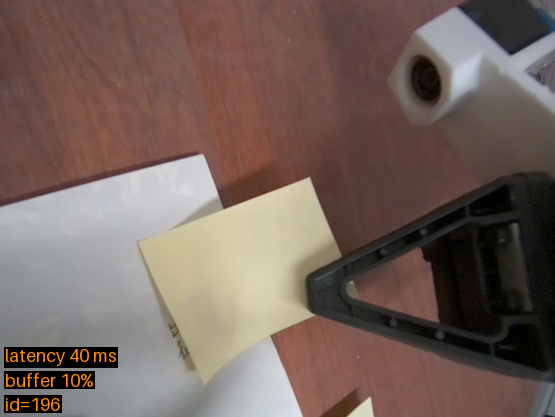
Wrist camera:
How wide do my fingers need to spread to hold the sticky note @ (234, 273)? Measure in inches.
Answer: 2.1 inches
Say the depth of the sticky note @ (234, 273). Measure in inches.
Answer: 5.1 inches
